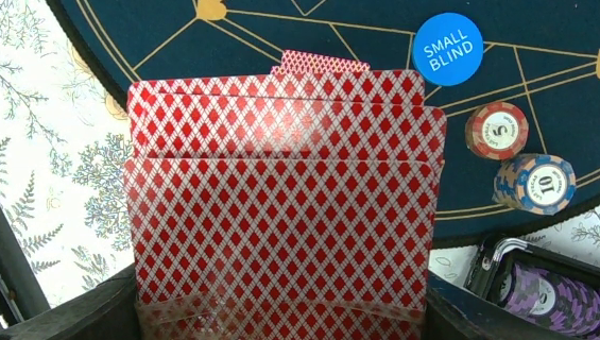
blue button position in the image = (448, 48)
